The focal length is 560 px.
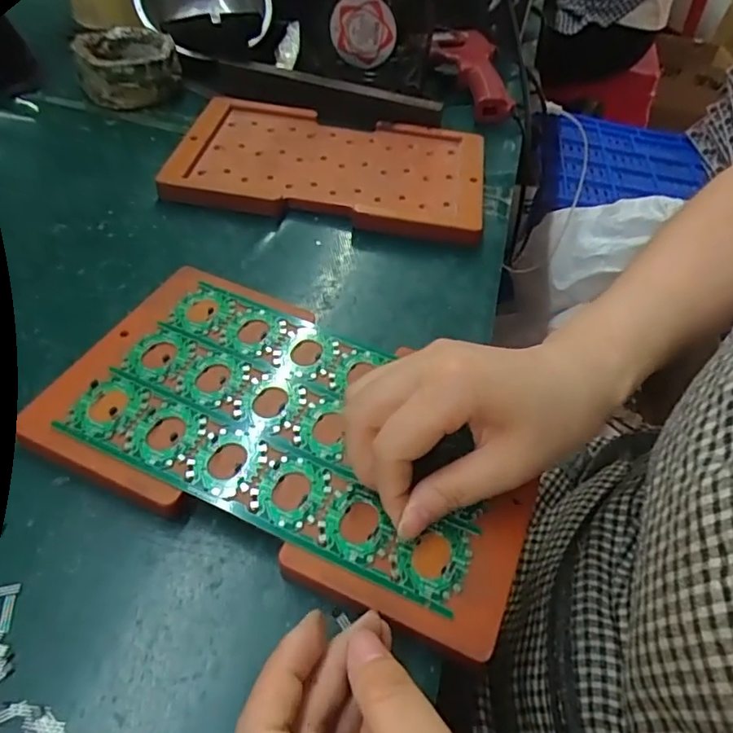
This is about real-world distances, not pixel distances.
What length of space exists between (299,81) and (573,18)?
1.017m

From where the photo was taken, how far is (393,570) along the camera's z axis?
23.8cm

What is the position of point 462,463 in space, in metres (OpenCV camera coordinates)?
(0.040, 0.041, 0.238)

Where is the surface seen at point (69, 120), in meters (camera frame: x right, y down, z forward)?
(-0.250, -0.207, 0.475)

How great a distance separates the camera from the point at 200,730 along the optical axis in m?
0.208

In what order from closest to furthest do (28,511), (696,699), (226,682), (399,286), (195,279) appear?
(696,699), (226,682), (28,511), (195,279), (399,286)

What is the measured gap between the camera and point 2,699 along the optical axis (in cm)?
20.9

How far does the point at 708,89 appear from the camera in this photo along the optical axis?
70.73 inches

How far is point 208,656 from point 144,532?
2.51 inches

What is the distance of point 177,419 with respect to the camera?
0.911ft

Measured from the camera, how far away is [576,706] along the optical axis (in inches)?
9.87

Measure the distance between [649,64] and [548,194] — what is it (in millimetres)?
586

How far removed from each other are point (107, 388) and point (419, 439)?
0.164 meters

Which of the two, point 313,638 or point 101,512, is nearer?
point 313,638

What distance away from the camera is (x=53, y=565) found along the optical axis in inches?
9.58

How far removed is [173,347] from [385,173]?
231mm

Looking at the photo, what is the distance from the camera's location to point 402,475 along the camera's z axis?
231 mm

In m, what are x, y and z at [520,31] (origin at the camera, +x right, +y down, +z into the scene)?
(0.172, -0.376, 0.634)

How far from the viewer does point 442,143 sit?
0.477 m

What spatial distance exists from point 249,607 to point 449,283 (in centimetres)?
23.9

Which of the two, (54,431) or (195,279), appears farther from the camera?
(195,279)

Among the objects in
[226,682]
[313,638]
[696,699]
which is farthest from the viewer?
[226,682]

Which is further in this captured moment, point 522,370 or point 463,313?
point 463,313
